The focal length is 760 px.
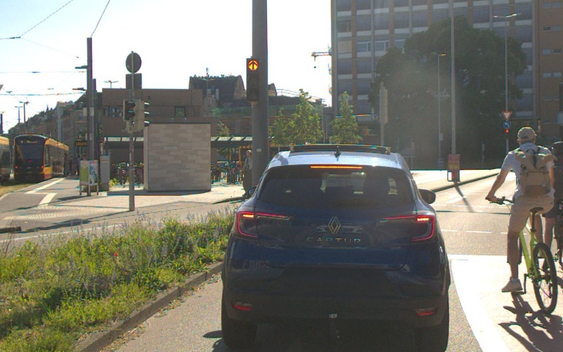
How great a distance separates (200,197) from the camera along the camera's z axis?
2736cm

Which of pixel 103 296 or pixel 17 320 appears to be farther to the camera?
pixel 103 296

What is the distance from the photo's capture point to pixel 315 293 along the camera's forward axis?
18.1ft

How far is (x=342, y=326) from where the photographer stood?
5512 mm

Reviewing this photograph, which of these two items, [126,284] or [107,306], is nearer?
[107,306]

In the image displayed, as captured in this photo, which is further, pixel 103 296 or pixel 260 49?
pixel 260 49

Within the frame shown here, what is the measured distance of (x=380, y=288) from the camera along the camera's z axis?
551 cm

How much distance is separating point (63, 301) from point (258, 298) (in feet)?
7.46

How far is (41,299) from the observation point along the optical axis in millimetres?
7195

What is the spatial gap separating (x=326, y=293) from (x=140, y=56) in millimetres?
18501

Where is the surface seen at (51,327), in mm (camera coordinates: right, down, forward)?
(-1856, 1166, 6194)

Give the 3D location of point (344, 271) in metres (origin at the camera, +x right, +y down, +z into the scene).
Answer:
(0.47, 0.67, 5.66)

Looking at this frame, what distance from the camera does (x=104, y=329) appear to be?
20.4 feet

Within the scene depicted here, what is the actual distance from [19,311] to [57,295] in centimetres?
48

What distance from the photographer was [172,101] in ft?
231

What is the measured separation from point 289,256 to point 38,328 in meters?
2.14

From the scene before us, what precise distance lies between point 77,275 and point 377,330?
2.98 meters

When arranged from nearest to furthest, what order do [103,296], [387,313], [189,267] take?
1. [387,313]
2. [103,296]
3. [189,267]

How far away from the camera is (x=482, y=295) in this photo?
27.5 feet

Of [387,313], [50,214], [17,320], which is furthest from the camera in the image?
[50,214]

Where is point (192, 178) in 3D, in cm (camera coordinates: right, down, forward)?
(-388, 11, 3317)

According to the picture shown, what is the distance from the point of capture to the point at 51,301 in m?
6.98

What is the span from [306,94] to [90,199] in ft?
92.6
